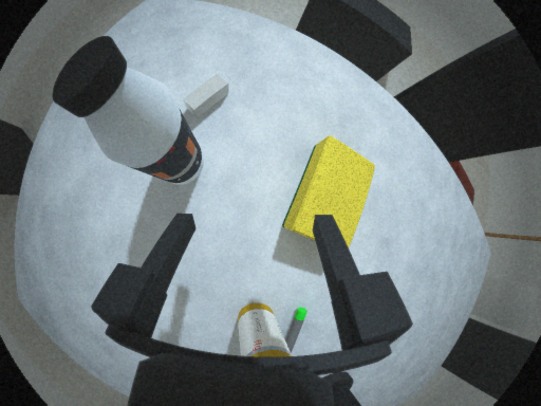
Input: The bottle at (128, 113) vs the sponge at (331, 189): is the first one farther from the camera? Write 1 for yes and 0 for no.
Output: 0
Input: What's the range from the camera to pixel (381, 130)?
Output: 237 mm
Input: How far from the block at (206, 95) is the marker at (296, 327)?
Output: 286 mm
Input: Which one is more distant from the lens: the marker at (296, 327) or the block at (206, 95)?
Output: the marker
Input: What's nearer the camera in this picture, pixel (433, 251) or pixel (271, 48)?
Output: pixel (271, 48)
